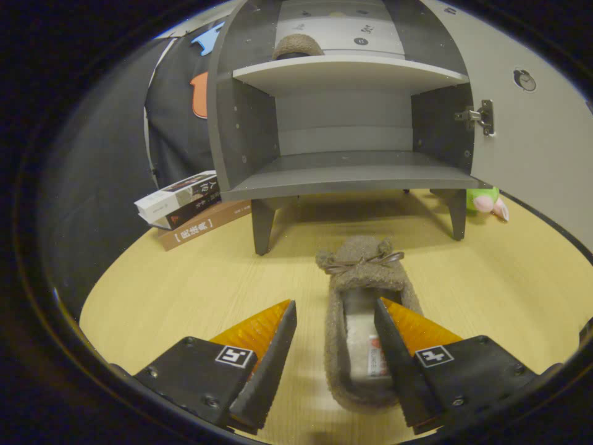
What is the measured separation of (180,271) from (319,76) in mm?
485

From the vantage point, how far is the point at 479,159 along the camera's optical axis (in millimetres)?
173

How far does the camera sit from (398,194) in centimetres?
49.4

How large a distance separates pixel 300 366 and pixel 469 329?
192 mm

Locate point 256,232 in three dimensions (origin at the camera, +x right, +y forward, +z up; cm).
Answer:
(-6.6, 31.6, -1.8)

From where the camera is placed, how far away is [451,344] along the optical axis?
52 millimetres

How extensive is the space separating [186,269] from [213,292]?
10.5cm

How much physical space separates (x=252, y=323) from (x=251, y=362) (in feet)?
0.146

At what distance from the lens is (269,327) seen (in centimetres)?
10.6

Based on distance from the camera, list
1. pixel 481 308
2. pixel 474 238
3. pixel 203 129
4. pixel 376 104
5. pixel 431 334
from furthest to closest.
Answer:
pixel 203 129 > pixel 376 104 > pixel 474 238 > pixel 481 308 > pixel 431 334

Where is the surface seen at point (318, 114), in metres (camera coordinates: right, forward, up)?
(0.041, 0.423, 0.309)

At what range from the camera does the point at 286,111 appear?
428 millimetres

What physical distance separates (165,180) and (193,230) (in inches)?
22.66

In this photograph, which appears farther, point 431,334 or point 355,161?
point 355,161

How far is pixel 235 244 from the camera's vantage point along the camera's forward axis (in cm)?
38.9

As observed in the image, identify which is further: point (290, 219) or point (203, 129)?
point (203, 129)

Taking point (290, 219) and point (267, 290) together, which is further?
point (290, 219)

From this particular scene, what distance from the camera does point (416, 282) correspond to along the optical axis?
0.217 m

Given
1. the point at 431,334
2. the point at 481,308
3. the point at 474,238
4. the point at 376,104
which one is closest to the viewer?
the point at 431,334

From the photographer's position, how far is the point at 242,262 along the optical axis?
13.01 inches

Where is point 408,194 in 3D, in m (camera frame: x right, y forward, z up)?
(0.304, 0.479, 0.089)

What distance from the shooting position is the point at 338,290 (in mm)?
172

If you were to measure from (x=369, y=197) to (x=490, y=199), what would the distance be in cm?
32.4
